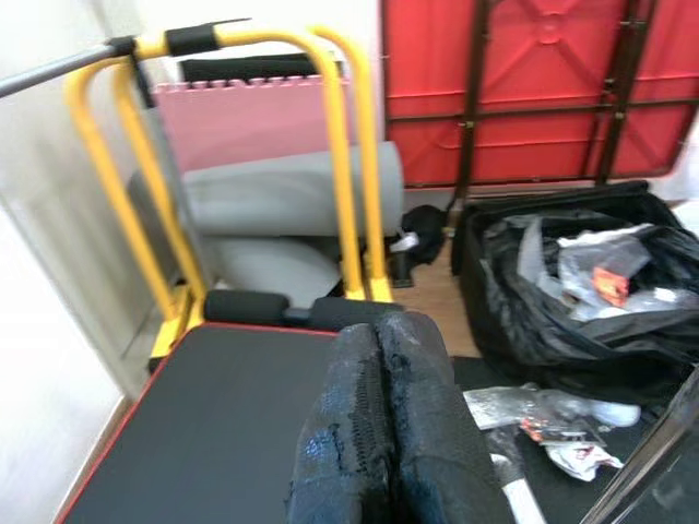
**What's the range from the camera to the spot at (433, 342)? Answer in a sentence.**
The spot at (433, 342) appears at a camera distance of 8.5 centimetres.

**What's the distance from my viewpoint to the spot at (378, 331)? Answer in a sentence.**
The camera sees the spot at (378, 331) at a depth of 9.0 centimetres.

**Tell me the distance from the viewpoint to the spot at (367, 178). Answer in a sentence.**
The spot at (367, 178) has a depth from the camera of 109.2 centimetres.

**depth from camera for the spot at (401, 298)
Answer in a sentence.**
From the lens, the spot at (401, 298) is about 127.8 centimetres away.

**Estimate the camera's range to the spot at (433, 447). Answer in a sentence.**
From where the picture was taken, the spot at (433, 447) is about 6.1 centimetres away.

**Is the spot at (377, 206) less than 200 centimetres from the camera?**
Yes

